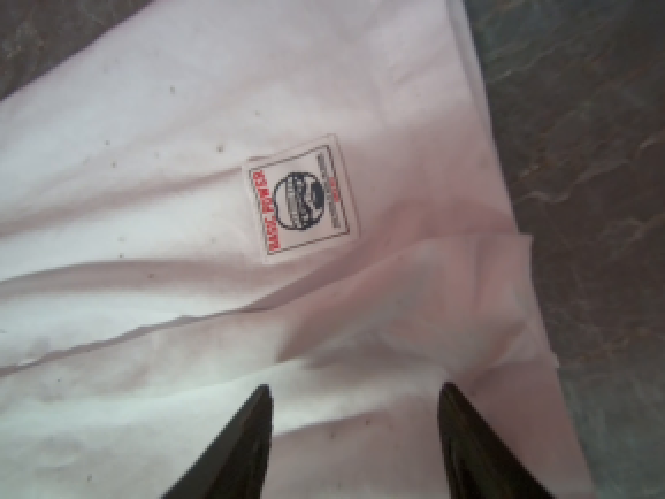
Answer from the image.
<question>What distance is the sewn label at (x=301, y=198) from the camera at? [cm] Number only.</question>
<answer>11.2</answer>
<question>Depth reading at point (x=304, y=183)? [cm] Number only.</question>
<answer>11.1</answer>
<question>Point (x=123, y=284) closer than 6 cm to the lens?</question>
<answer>nope</answer>
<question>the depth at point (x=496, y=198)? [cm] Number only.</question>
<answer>10.6</answer>
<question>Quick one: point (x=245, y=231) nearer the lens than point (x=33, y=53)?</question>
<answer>yep</answer>
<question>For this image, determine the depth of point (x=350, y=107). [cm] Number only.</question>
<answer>10.7</answer>
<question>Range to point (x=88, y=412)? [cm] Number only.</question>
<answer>13.8</answer>
